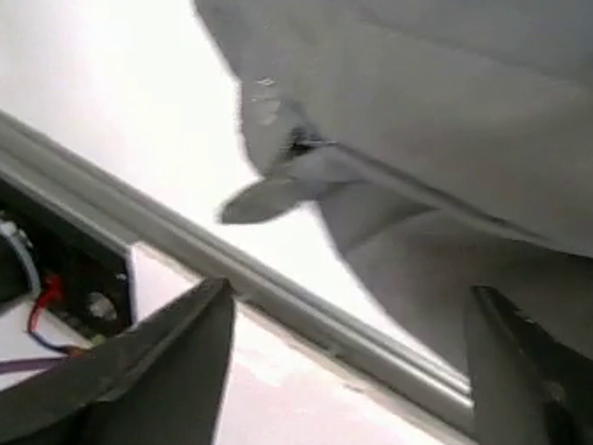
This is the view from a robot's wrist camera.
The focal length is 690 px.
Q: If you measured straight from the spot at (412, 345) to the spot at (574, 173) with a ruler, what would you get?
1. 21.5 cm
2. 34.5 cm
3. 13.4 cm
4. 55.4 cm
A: 3. 13.4 cm
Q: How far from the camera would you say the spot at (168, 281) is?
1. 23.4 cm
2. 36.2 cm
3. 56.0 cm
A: 2. 36.2 cm
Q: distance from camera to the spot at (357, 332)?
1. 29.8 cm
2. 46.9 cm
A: 1. 29.8 cm
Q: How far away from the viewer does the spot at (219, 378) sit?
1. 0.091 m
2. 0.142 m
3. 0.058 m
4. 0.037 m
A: 2. 0.142 m
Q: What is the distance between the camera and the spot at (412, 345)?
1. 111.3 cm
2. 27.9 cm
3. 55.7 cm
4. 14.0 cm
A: 2. 27.9 cm
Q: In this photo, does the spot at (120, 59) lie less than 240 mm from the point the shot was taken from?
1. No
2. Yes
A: 1. No
